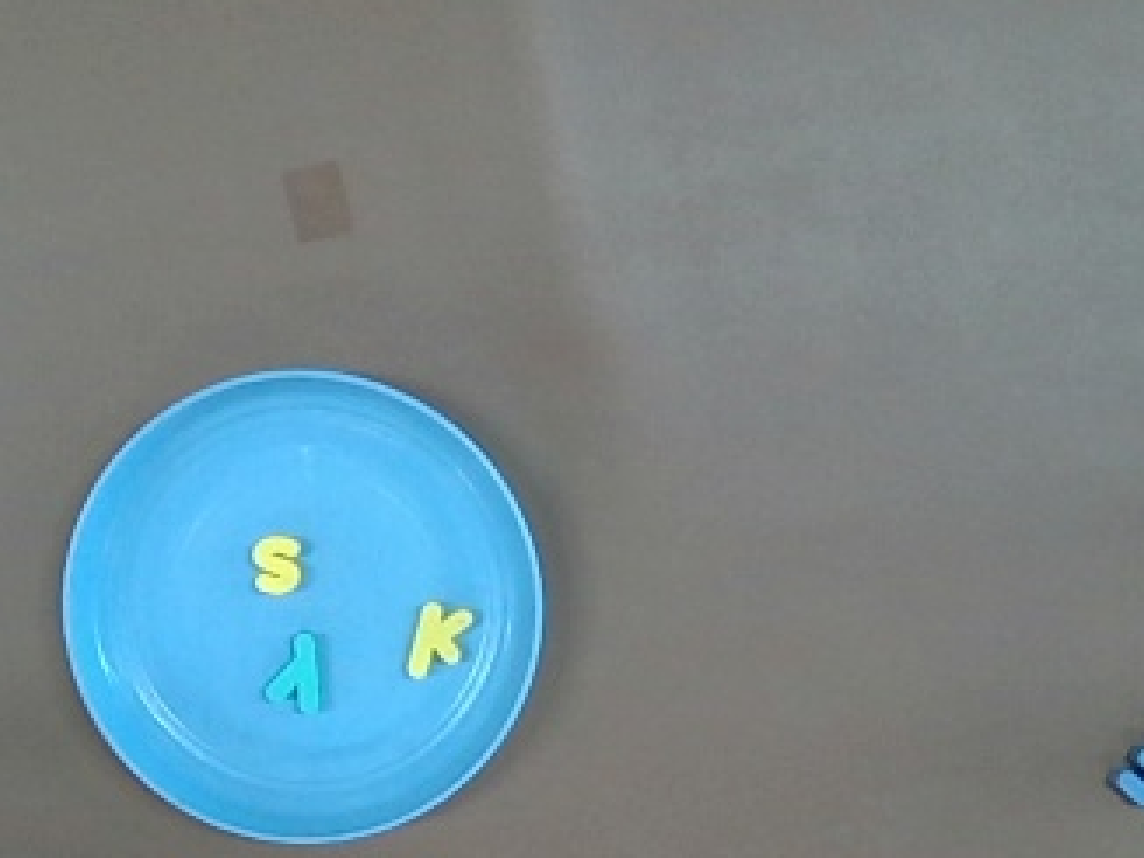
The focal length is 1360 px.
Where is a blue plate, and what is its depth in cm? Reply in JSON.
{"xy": [313, 691], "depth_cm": 58.2}
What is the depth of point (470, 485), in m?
0.567
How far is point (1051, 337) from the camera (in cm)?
57.6
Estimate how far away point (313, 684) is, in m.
0.581
